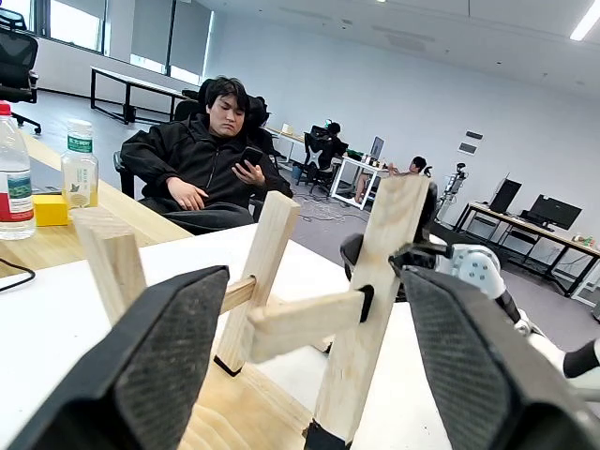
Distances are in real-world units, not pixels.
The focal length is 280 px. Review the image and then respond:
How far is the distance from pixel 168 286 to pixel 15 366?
15.14 inches

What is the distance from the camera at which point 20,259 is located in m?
0.457

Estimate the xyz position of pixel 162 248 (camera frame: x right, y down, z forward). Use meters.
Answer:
(-0.302, 0.003, 0.582)

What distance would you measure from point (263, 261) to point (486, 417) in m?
0.258

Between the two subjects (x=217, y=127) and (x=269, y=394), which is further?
(x=217, y=127)

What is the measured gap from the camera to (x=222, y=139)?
1312mm

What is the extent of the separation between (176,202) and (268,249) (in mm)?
969

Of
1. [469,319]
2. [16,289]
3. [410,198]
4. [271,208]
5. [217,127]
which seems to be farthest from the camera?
[217,127]

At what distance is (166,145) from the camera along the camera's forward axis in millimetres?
1211

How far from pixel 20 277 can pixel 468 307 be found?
570 mm

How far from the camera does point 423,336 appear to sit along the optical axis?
8.4 centimetres

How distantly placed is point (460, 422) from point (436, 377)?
0.013m

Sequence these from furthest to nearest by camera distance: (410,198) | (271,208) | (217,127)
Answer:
(217,127), (271,208), (410,198)

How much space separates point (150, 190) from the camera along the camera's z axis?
1128 millimetres

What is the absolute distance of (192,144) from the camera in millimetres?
1248

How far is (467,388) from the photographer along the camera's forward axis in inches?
2.42

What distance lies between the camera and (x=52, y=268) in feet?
1.451

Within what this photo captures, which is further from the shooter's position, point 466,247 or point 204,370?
point 466,247

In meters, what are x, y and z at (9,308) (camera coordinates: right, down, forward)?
(-0.383, 0.078, 0.357)

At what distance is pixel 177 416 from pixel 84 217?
156 millimetres

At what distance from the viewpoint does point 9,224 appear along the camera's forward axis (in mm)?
475

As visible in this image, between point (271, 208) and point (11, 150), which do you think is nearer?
point (271, 208)

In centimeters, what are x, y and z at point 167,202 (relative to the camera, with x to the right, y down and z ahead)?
(-55.4, -17.7, 110.4)
